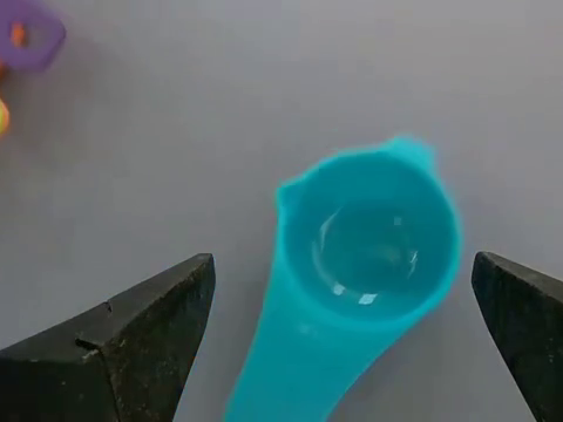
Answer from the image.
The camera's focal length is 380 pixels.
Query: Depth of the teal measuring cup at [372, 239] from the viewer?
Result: 6.1 inches.
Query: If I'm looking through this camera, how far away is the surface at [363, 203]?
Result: 6.1 inches.
